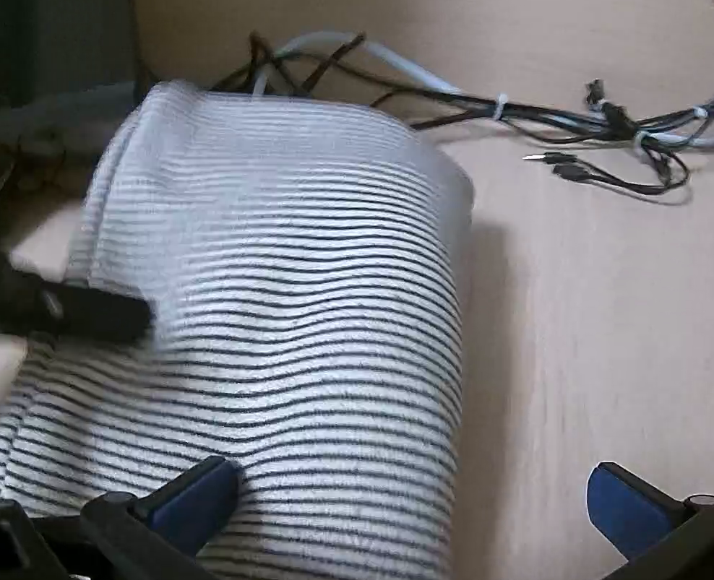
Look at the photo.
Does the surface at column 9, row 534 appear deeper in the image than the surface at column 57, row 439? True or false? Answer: False
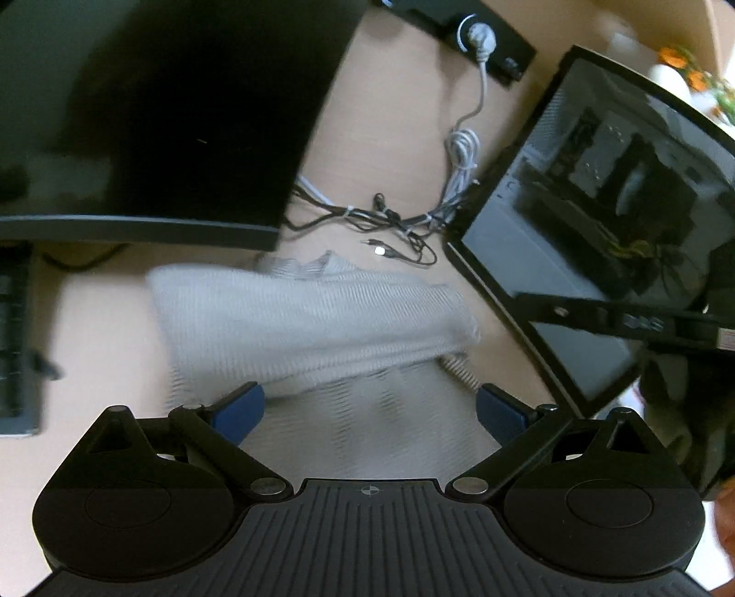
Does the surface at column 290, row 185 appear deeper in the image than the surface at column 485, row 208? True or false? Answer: False
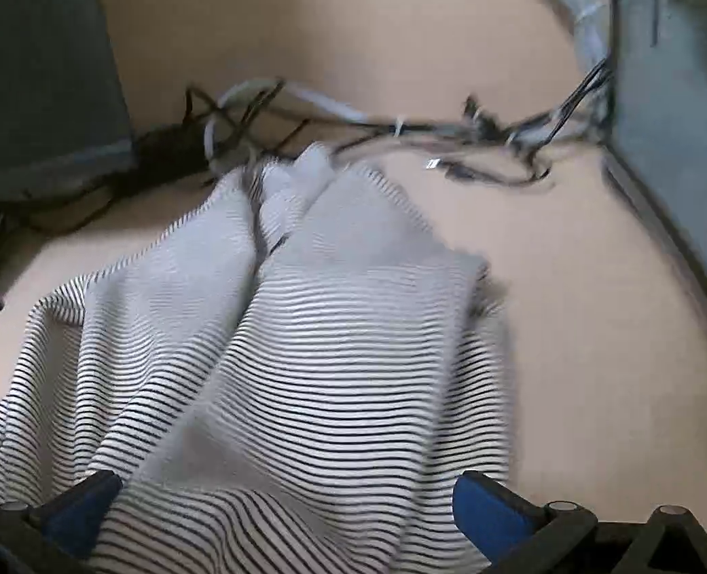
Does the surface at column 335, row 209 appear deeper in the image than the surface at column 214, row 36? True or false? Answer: False
